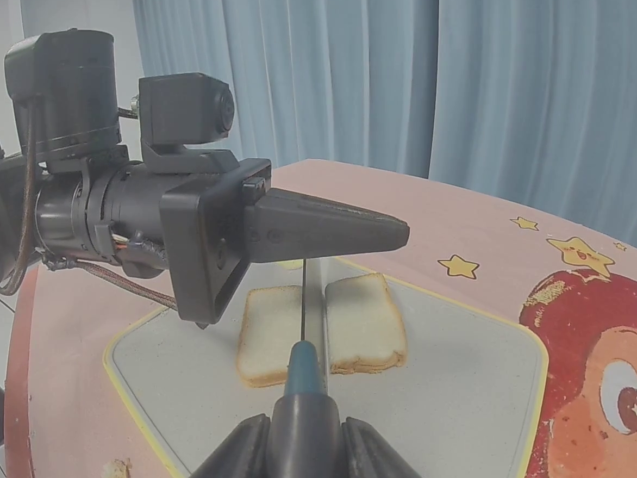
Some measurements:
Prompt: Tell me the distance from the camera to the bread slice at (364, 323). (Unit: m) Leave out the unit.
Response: 0.172

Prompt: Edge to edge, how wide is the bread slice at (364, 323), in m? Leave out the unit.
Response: 0.047

